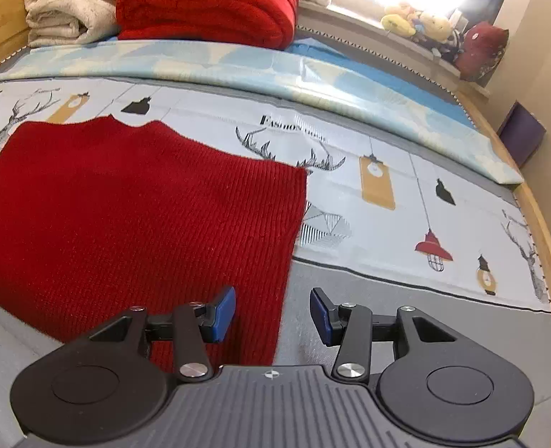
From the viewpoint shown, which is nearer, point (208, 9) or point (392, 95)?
point (208, 9)

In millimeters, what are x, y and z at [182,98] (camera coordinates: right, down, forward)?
(-179, -243, 454)

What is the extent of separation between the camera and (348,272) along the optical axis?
1.007 feet

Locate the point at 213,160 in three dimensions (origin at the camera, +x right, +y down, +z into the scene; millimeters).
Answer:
(-78, -80, 323)

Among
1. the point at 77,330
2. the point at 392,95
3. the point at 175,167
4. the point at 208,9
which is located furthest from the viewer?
the point at 392,95

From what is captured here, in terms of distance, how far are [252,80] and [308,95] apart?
4.92 inches

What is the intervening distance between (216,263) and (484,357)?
0.688 feet

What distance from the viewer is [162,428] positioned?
3.6 centimetres

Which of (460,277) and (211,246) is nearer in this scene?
(211,246)

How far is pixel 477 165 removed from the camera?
56.6 centimetres

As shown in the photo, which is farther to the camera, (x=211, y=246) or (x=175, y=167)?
(x=175, y=167)

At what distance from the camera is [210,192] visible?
285 millimetres

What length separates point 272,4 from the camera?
54.4cm

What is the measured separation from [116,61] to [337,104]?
579 millimetres

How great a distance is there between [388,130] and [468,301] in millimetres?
403

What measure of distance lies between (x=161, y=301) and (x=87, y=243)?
0.104 metres

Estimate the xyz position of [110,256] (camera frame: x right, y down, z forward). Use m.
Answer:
(-0.155, 0.030, 0.214)

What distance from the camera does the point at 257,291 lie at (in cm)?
21.9

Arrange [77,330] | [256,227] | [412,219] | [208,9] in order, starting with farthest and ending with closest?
[208,9]
[412,219]
[256,227]
[77,330]

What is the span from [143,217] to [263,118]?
300 mm

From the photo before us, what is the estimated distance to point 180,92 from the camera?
18.39 inches

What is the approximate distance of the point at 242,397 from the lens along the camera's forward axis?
0.048 meters

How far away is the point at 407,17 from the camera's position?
864 millimetres
